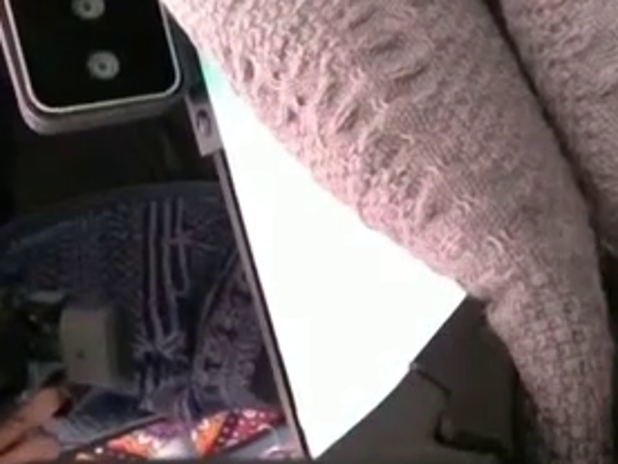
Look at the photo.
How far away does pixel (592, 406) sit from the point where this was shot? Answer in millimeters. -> 78 mm
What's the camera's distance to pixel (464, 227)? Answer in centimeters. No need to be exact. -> 9 cm
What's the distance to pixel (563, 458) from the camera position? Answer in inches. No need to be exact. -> 3 in
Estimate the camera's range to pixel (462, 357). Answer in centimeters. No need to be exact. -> 8 cm
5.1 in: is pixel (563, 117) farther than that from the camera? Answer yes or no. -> no
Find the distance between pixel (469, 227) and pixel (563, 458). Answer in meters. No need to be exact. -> 0.03 m
